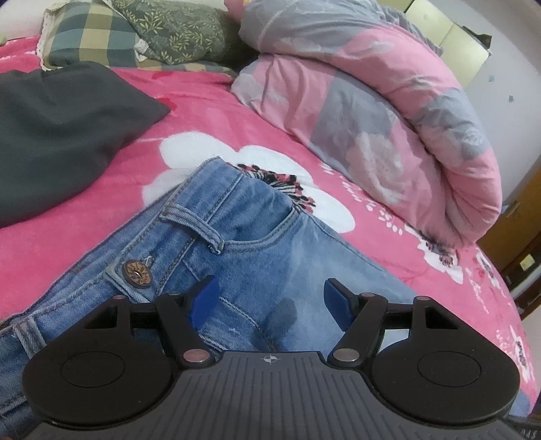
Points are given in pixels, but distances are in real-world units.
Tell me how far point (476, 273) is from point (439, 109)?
0.527 meters

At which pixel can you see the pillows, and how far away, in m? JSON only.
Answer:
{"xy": [135, 34], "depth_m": 0.320}

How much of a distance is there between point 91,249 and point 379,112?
18.23 inches

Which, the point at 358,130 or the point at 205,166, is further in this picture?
the point at 358,130

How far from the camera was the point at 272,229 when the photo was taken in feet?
0.712

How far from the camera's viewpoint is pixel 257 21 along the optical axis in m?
0.412

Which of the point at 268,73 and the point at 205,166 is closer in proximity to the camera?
the point at 205,166

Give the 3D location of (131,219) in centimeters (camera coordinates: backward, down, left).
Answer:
(-15.8, -0.2, 9.9)

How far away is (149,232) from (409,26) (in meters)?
0.858

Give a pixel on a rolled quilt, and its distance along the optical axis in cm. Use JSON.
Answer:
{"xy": [389, 112], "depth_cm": 39.7}

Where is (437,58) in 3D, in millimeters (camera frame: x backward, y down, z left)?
(-366, -352, -355)

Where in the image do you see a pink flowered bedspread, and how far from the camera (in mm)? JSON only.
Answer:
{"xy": [210, 112], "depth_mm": 353}

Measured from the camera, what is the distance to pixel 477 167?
13.77 inches

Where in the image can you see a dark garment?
[57, 135]

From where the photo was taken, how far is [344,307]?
0.102 m

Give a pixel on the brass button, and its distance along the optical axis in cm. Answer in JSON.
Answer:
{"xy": [136, 271], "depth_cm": 12.4}

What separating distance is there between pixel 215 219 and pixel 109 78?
20.4 cm

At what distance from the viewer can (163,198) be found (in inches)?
7.33

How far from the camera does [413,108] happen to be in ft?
1.225

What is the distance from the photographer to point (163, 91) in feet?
1.066

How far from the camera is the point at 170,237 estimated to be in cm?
15.3

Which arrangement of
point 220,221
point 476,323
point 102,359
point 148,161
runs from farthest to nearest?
point 476,323 > point 148,161 > point 220,221 > point 102,359
